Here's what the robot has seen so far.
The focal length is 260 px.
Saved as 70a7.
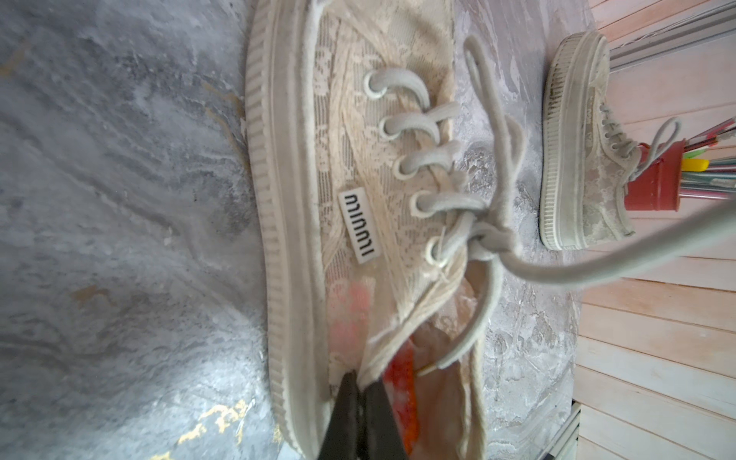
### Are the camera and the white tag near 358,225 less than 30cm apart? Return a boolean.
True

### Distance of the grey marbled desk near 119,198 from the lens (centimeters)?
9.0cm.

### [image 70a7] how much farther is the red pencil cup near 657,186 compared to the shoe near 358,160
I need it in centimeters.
23.8cm.

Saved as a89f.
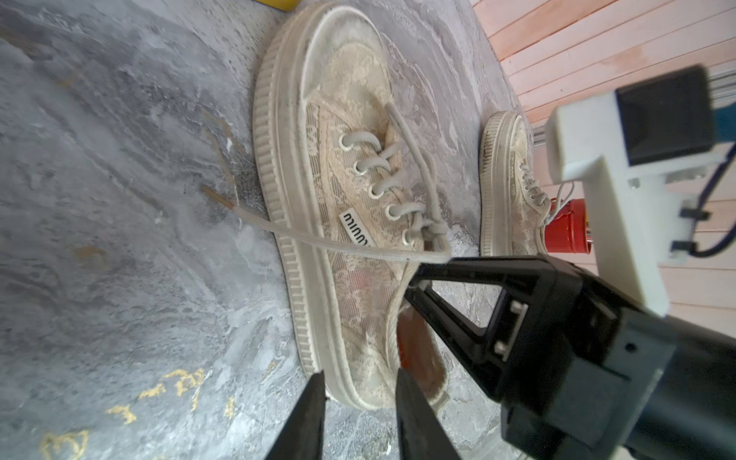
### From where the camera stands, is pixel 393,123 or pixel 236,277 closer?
Pixel 236,277.

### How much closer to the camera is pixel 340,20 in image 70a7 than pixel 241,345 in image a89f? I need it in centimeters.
4.6cm.

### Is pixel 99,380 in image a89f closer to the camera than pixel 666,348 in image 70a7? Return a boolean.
True

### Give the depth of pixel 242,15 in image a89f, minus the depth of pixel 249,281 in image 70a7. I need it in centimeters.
3.7cm.

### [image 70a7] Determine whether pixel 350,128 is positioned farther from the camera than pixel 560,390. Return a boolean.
False

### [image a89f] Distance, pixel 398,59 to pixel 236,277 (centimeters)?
24.9cm.

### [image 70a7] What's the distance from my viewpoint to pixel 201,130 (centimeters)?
10.4cm.

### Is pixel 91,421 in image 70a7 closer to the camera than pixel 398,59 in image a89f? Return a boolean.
True

